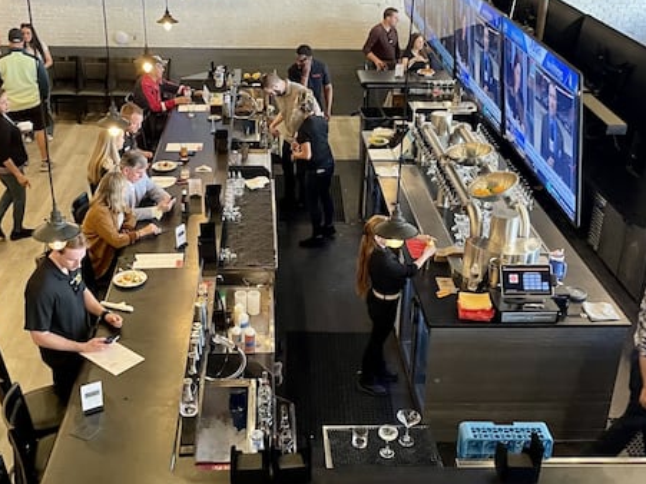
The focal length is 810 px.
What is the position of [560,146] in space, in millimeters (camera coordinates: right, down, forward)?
(1440, -579, 4928)

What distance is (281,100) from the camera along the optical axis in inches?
334

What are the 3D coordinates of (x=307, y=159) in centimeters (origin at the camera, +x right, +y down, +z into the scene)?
(-16, -81, 790)

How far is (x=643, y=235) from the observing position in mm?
7232

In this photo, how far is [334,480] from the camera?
3.76m

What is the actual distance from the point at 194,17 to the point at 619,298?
7.47m

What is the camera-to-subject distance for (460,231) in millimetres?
6299

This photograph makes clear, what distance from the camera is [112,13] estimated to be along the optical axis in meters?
11.8

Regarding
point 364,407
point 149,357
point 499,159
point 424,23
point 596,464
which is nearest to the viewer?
point 596,464

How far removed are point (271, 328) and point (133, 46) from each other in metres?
8.08

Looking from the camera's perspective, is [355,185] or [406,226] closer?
[406,226]

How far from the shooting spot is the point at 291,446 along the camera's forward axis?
419cm

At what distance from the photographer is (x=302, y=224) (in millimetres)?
8847

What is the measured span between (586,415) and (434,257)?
59.6 inches

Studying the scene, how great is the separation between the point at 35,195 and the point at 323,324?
14.1 feet

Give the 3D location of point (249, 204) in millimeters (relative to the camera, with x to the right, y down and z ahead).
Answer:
(-629, -327, 6902)

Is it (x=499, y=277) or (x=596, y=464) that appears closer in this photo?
(x=596, y=464)

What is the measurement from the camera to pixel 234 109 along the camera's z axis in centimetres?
934

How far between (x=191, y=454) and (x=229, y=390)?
1.72ft

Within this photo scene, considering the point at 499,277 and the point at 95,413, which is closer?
the point at 95,413

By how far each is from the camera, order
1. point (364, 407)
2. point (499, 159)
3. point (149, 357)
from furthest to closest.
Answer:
point (499, 159) → point (364, 407) → point (149, 357)

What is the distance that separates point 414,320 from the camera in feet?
19.7

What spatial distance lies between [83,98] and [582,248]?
739cm
